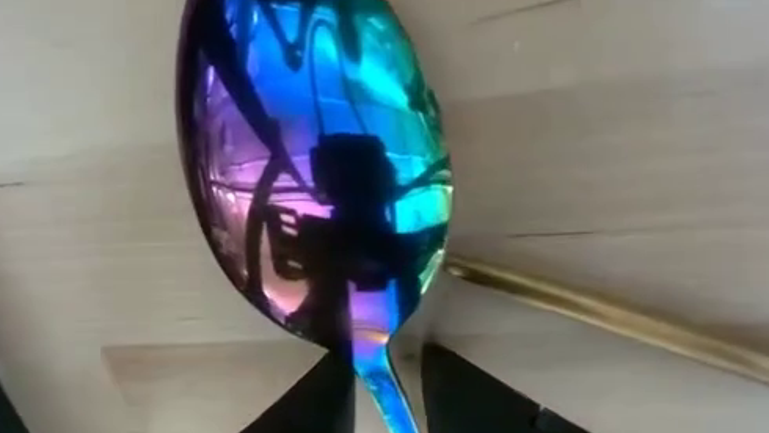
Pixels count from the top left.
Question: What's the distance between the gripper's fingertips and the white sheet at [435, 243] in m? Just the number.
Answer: No white sheet in view.

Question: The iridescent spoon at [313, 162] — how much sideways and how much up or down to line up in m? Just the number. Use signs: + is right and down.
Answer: (-0.016, -0.044)

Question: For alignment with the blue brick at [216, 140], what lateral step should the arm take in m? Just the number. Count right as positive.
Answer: Not found.

